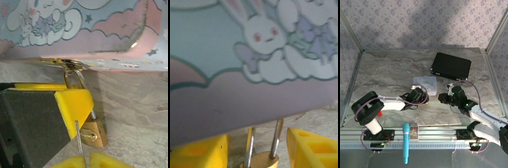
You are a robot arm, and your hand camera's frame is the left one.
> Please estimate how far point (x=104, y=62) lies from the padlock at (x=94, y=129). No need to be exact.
approximately 68 millimetres
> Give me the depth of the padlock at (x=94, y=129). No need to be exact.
approximately 200 millimetres
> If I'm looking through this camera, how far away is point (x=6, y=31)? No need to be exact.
approximately 218 millimetres
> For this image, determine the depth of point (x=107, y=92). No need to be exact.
approximately 219 millimetres
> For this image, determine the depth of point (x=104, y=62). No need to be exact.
approximately 158 millimetres
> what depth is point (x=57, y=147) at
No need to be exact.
approximately 160 millimetres
